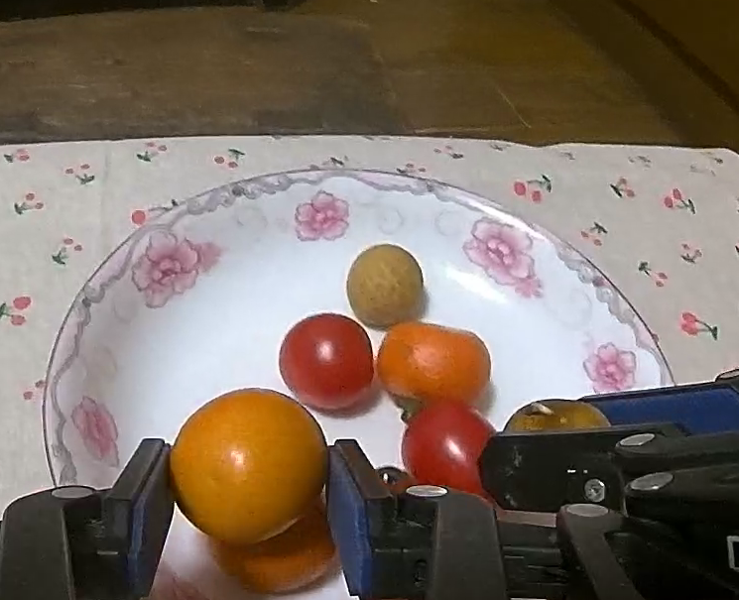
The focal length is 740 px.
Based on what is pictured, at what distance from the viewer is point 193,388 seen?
221mm

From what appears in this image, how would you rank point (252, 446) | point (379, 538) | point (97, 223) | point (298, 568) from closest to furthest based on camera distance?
1. point (379, 538)
2. point (252, 446)
3. point (298, 568)
4. point (97, 223)

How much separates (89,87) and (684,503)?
14.09 inches

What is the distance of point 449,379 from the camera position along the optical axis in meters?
0.213

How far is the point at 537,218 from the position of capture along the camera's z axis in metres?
0.313

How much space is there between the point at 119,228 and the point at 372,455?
0.135m

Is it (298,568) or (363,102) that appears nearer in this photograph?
(298,568)

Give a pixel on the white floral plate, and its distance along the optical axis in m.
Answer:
(220,256), 0.247 m

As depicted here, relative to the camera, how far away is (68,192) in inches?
11.10

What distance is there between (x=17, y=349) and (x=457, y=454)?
0.149 m

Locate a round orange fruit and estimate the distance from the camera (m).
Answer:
[247, 464], 0.138 m

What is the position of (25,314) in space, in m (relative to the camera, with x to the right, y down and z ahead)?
(-0.120, 0.006, 0.241)

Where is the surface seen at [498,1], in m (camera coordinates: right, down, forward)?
(0.227, -0.492, 1.158)

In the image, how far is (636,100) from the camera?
0.985 metres

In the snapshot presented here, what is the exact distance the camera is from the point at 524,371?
247 millimetres

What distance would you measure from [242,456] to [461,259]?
0.149 m

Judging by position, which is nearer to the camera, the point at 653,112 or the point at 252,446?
the point at 252,446

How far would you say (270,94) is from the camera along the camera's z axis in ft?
1.249

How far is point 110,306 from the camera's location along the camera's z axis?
213 millimetres
